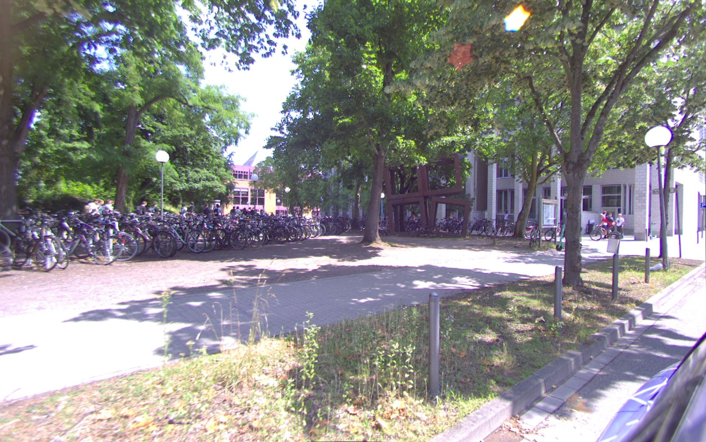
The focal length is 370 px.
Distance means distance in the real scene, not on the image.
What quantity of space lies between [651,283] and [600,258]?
17.4 ft

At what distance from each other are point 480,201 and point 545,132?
3064 centimetres

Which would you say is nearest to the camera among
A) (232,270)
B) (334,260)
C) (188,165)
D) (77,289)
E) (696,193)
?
(77,289)

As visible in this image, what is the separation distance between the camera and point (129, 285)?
20.5 ft

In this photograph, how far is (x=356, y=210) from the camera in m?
31.1

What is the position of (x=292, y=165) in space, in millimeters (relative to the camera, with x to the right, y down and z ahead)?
(-4508, -3965, 29697)

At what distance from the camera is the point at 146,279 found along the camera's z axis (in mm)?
6818

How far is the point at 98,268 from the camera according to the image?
774 centimetres

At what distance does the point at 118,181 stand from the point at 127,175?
0.66 m

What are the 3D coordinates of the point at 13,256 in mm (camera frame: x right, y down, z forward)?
(-8243, 951, 8987)

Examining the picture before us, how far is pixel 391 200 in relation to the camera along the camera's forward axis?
22.1 meters

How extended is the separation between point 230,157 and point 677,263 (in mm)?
50928

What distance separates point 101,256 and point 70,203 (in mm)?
23324

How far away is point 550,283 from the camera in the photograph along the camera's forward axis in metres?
7.28

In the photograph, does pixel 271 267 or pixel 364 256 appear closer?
pixel 271 267

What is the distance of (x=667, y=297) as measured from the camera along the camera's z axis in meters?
6.96

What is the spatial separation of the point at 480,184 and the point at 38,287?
4628cm

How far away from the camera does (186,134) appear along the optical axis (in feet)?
105

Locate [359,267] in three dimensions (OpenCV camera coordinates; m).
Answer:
(0.28, 1.24, 9.25)

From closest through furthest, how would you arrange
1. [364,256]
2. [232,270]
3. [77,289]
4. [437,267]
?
[77,289] < [232,270] < [437,267] < [364,256]

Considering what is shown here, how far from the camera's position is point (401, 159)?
13889 millimetres

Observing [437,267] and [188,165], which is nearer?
[437,267]

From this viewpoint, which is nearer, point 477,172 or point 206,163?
point 206,163
